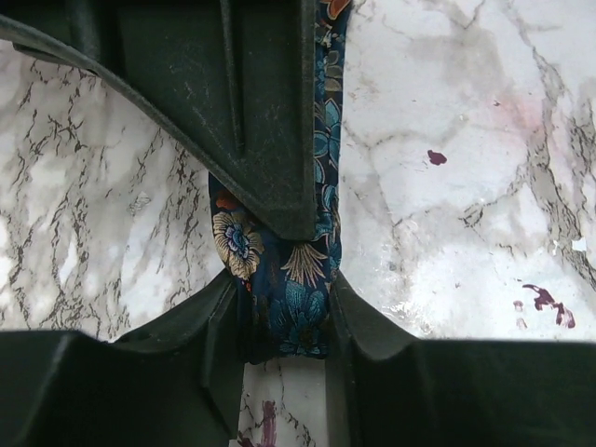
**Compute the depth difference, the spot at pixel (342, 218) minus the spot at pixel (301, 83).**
5.8 centimetres

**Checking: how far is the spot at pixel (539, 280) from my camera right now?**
16.1 centimetres

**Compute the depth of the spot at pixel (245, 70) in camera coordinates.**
10.6 centimetres

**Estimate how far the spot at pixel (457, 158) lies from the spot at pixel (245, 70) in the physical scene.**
11.9 centimetres

